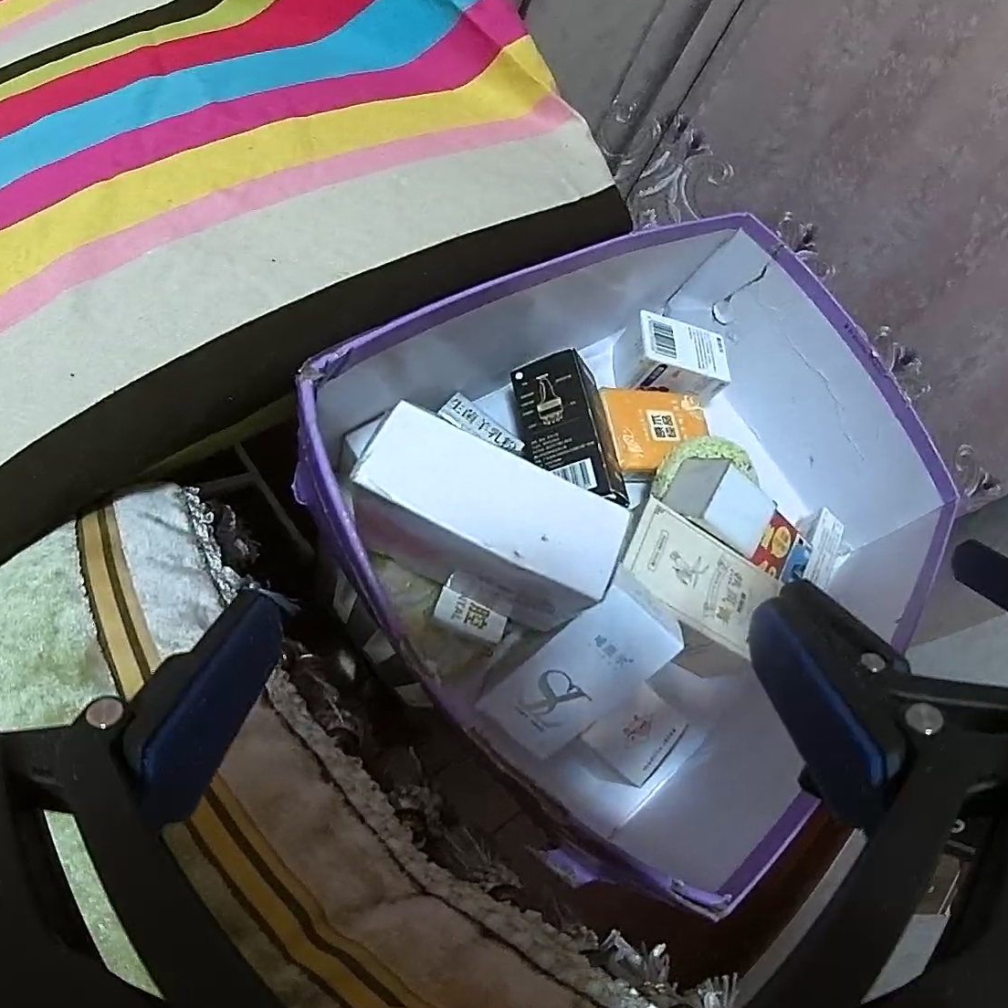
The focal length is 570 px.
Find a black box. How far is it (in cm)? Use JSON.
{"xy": [556, 395], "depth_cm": 29.0}
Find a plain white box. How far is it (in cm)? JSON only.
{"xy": [445, 502], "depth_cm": 17.3}
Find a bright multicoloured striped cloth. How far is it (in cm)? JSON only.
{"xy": [120, 115], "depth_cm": 22.1}
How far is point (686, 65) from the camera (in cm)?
75.4
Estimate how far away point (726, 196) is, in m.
0.851
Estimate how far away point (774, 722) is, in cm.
23.7
